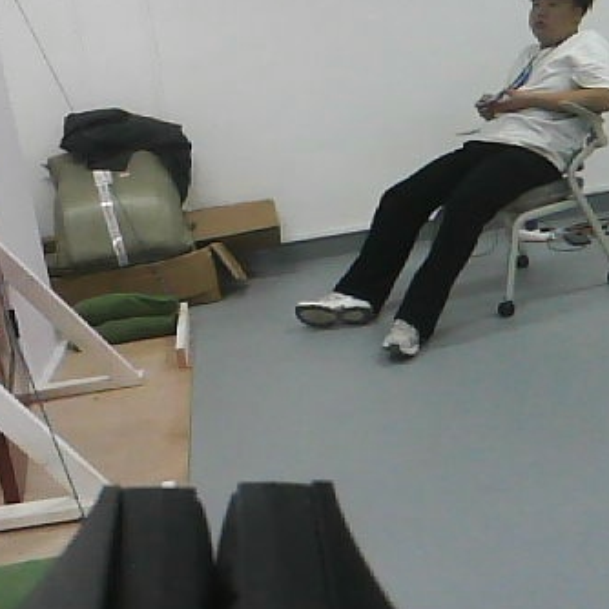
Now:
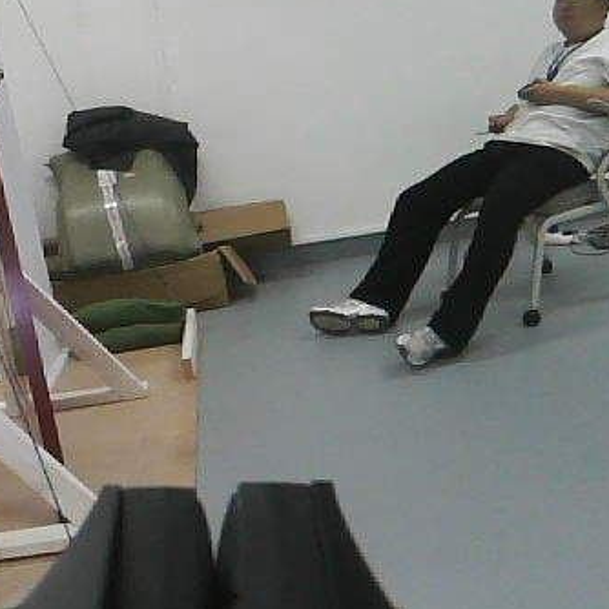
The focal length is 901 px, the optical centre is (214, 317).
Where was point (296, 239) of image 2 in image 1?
[285, 237]
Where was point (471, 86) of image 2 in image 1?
[453, 89]
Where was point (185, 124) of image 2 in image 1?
[178, 126]
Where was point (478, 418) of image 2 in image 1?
[453, 401]
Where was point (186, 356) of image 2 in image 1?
[180, 347]
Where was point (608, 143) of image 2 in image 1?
[578, 143]
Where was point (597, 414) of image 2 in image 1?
[563, 396]
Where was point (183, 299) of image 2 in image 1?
[176, 294]
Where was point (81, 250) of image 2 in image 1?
[78, 247]
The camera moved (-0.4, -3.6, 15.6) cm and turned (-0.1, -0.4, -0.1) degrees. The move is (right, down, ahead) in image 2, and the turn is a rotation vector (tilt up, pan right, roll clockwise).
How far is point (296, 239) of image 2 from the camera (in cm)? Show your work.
Match in image 1: (285, 237)
Lens distortion: small
With the camera's turn undone = (285, 237) rotated by (0.1, 0.4, 0.1) degrees = (291, 235)
Disparity in x = 291 - 296 = -5 px, too small to triangulate
Depth by eye ~ 436.9 cm
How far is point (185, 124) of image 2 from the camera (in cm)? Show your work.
Match in image 1: (178, 126)
Lens distortion: small
With the camera's turn undone = (178, 126) rotated by (0.1, 0.4, 0.1) degrees = (185, 124)
Disparity in x = 185 - 185 = 0 px, too small to triangulate
Depth by eye ~ 407.6 cm
